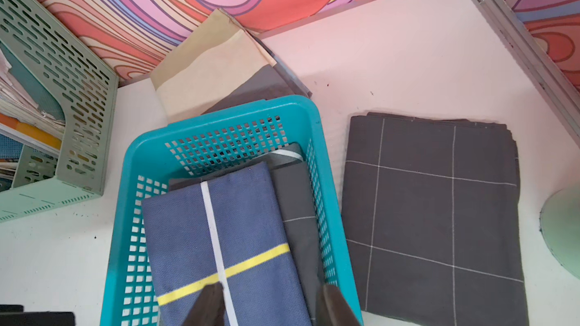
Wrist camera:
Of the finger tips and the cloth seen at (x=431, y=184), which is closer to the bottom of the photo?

The finger tips are nearer the bottom of the photo than the cloth seen at (x=431, y=184).

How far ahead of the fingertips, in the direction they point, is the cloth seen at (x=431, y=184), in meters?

Roughly 0.241 meters.

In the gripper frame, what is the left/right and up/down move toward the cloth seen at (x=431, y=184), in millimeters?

Shift 203 millimeters right and 118 millimeters down.

